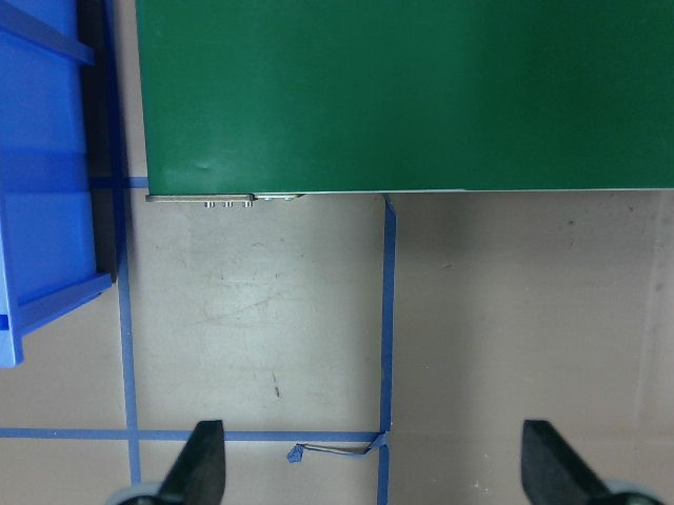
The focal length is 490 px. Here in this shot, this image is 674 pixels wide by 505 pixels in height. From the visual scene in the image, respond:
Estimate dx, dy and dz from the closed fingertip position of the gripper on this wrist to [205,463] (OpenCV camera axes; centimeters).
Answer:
(-4.7, -0.4, -3.5)

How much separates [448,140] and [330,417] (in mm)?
274

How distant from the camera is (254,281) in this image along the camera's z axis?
44.0cm

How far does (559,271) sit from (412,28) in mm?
247

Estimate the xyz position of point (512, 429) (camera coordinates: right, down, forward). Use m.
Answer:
(0.163, 0.166, 0.462)

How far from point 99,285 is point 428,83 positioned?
12.38 inches

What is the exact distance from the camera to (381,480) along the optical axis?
0.47 m

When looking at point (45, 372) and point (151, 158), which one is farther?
point (45, 372)

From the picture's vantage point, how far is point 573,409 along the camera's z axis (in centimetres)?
45.9

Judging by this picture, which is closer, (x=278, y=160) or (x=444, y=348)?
(x=278, y=160)

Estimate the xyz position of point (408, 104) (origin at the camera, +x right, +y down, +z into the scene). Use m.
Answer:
(0.049, -0.107, 0.349)

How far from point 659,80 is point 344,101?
225 millimetres

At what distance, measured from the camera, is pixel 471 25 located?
341 millimetres

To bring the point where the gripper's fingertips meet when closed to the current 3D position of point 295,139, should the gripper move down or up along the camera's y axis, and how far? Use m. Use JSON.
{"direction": "up", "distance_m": 0.141}

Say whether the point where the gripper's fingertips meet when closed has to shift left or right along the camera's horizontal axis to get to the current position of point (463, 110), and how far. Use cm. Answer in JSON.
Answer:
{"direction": "right", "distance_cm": 7.6}

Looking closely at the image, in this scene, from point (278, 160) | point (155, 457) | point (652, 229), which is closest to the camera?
point (278, 160)

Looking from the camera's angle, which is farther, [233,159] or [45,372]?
[45,372]

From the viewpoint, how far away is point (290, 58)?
1.131ft

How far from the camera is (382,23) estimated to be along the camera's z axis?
0.34 metres

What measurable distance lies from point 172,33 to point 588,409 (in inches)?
18.79

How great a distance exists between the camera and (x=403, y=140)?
35.2 centimetres

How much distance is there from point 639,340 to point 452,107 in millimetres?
286

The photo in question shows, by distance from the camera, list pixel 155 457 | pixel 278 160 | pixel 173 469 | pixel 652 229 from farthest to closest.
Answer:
pixel 155 457 > pixel 652 229 > pixel 278 160 > pixel 173 469

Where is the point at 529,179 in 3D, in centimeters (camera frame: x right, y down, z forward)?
(13.8, -5.5, 35.5)

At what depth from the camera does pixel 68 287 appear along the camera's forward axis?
37.5cm

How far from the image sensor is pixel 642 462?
0.47m

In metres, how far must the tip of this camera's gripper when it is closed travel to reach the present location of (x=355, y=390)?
0.30
